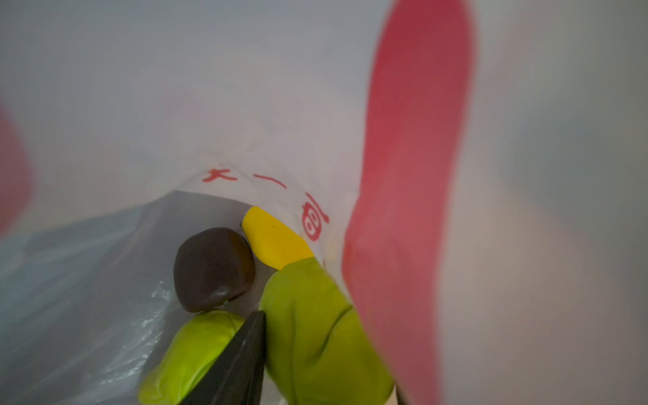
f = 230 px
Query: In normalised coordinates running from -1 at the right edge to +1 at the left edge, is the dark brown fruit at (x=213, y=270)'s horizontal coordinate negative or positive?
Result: Positive
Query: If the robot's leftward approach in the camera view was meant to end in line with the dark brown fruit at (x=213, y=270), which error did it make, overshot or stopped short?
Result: Stopped short
